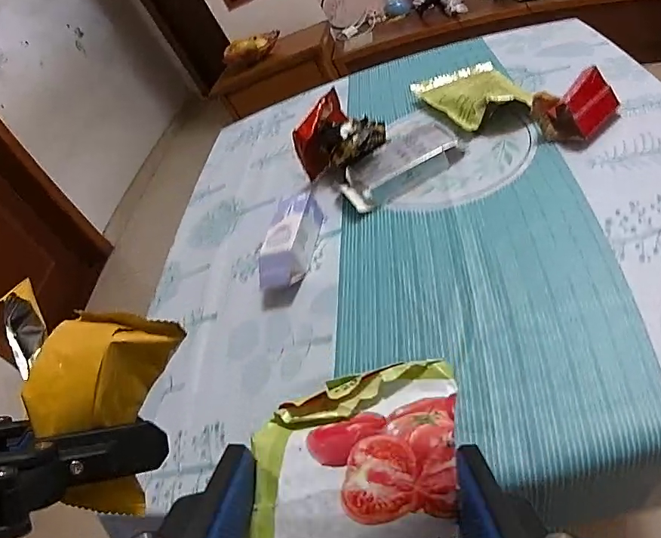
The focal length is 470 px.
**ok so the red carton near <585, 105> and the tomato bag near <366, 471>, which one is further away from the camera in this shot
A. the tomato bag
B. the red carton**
B. the red carton

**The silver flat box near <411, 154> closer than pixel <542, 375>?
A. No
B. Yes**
A. No

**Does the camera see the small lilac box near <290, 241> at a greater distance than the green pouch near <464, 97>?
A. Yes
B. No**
B. No

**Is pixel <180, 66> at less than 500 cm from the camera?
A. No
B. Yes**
B. Yes

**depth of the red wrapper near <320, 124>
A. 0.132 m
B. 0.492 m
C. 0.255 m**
B. 0.492 m

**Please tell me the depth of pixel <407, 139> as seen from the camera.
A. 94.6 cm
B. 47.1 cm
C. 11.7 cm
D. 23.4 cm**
B. 47.1 cm

